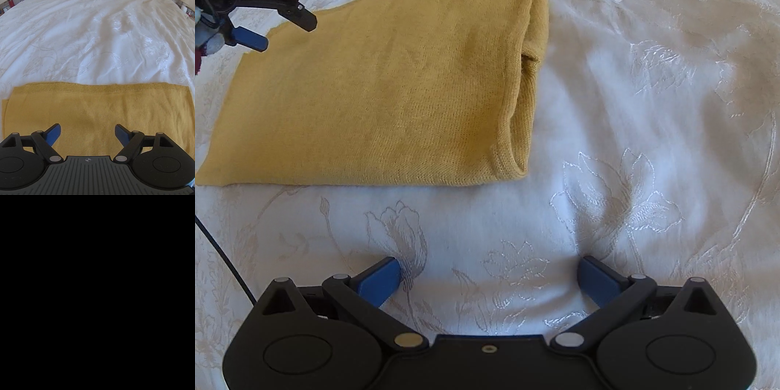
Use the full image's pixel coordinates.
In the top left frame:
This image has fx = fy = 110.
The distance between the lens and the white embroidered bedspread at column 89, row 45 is 23.4 centimetres.
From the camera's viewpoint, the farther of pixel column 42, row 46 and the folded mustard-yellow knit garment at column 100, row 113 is pixel column 42, row 46.
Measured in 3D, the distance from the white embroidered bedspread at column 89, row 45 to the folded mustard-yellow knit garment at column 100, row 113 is 16.0 centimetres.
